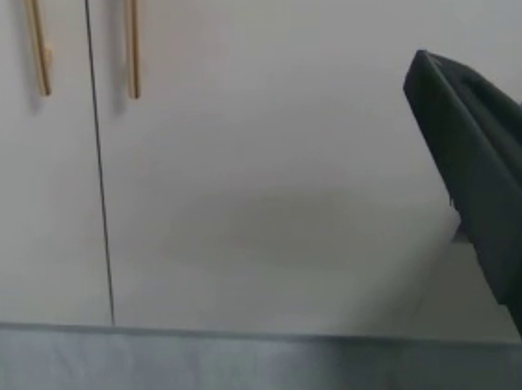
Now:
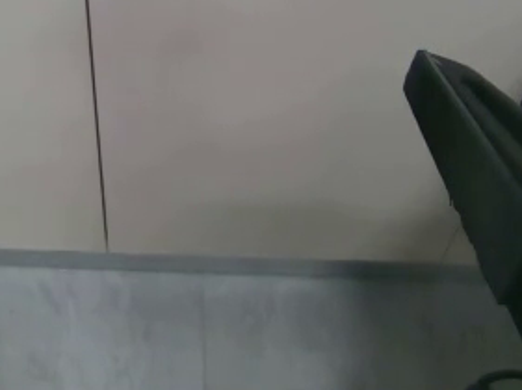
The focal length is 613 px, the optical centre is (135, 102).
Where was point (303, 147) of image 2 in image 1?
[281, 249]
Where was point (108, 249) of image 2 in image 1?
[114, 324]
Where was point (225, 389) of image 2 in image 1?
out of view
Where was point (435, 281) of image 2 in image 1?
[403, 344]
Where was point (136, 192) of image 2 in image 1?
[138, 280]
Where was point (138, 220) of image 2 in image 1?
[140, 301]
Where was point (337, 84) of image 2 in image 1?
[308, 205]
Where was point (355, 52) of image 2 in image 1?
[322, 182]
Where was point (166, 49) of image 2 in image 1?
[164, 179]
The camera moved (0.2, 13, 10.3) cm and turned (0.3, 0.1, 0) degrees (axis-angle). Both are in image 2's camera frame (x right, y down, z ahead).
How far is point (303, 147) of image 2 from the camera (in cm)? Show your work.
In image 1: (281, 249)
Lens distortion: small
With the camera's turn undone = (281, 249) rotated by (-0.3, -0.1, 0) degrees = (280, 252)
Shift in y = 252 − 147 = 105 px
Pixels from centre = 252 − 102 = 150 px
Depth = (focal length × move down − pixels from centre × move ahead) ÷ shift = (613 × 13 − 150 × 10.3) ÷ 105 = (7969 − 1545) ÷ 105 = 6424 ÷ 105 = 61.2 cm
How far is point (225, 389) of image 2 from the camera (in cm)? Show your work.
In image 1: out of view, so can't triangulate
Depth ≈ 72.7 cm
